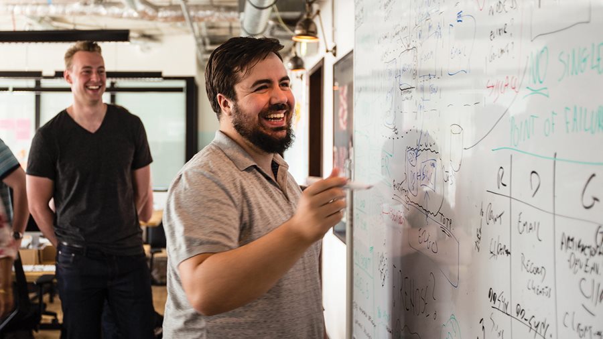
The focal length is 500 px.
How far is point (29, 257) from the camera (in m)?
4.895
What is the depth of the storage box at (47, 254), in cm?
519.9
